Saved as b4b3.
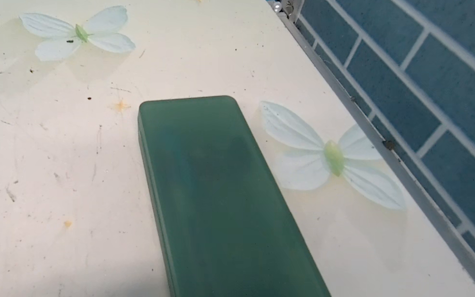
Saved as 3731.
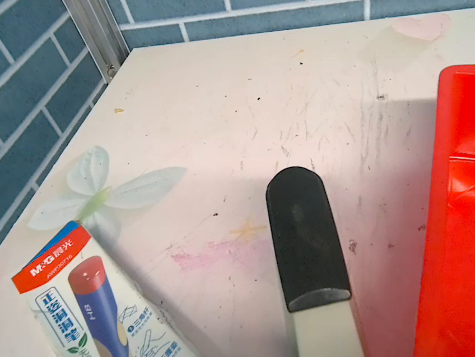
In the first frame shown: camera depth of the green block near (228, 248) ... 17 cm
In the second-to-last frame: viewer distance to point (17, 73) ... 25 cm
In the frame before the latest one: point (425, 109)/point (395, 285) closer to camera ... point (395, 285)
